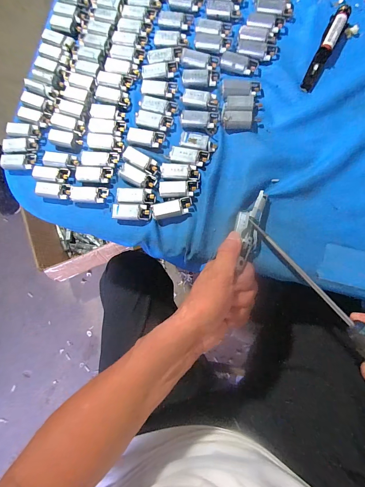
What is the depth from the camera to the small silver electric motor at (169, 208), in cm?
32.6
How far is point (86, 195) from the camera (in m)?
0.338
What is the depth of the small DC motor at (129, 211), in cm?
33.1
